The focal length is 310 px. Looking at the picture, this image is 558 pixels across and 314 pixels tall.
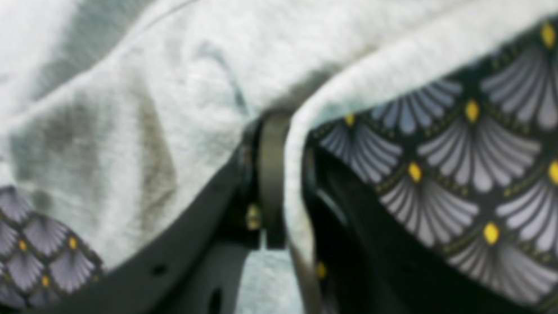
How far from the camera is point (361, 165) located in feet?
0.358

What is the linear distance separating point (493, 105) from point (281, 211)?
7.3cm

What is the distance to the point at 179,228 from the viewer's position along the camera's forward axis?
0.071 m

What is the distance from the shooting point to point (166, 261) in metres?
0.061

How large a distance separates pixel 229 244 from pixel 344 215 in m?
0.030

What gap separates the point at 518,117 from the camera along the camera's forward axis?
92mm

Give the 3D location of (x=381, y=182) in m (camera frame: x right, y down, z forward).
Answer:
(0.036, 0.009, 0.107)

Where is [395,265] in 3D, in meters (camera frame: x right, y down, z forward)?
(0.023, 0.021, 0.058)

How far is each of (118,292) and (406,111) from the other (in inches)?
3.67

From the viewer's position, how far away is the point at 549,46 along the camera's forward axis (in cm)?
8.7

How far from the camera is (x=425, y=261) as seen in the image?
0.060 metres

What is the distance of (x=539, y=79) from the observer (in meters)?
0.089

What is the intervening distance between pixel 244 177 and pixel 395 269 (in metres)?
0.049

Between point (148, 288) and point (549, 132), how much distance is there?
0.114 meters

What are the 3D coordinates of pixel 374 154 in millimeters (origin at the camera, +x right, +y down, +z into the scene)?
(34, -1, 107)

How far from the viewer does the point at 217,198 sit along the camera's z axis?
82 mm

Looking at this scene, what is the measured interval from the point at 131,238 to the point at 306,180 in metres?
0.094

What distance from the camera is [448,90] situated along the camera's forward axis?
96mm
